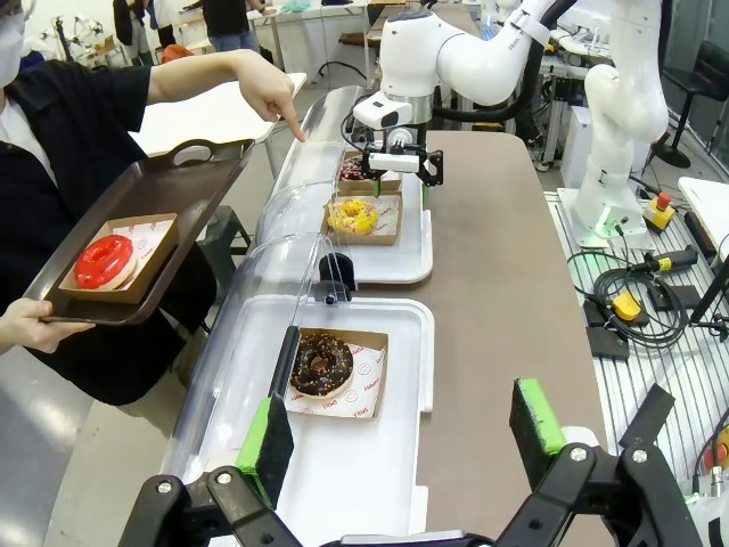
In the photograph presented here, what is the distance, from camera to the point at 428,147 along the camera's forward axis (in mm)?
973

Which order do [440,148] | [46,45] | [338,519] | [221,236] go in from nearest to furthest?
[338,519]
[440,148]
[221,236]
[46,45]

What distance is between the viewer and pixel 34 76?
43.7cm

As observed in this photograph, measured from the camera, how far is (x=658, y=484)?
71 mm

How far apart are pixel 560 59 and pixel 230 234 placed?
199.3 centimetres

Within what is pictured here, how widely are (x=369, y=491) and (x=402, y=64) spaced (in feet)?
1.91

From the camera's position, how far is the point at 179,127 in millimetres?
1253

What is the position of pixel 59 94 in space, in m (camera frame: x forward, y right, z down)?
(0.468, -0.468, -0.285)

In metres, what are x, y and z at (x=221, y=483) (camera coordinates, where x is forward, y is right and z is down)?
(0.093, -0.036, 0.053)

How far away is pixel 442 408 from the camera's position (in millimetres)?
520

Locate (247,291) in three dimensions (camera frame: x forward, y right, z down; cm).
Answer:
(66.4, -19.0, 2.1)

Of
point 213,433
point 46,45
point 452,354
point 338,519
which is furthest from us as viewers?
point 46,45

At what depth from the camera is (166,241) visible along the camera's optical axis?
43.9 cm

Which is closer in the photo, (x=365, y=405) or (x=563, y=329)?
(x=365, y=405)

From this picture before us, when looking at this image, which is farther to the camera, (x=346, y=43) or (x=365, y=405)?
(x=346, y=43)

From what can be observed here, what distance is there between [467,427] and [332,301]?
10.54 inches

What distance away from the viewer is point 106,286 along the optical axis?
1.293ft

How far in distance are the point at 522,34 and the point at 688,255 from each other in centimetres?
71.3

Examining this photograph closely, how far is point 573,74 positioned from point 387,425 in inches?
84.97

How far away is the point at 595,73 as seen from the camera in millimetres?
743

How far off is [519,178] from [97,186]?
833 millimetres

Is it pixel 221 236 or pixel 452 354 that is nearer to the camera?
pixel 452 354

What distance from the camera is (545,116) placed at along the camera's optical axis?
224.1 cm
